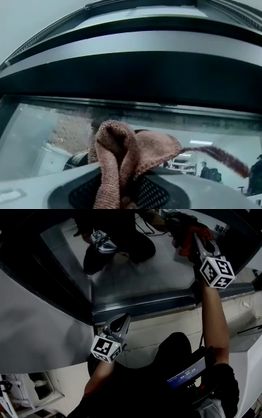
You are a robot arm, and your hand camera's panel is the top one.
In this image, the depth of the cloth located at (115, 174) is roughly 7.7 cm.
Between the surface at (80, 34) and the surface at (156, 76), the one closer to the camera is the surface at (156, 76).
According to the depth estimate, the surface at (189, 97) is 14.2 cm from the camera.
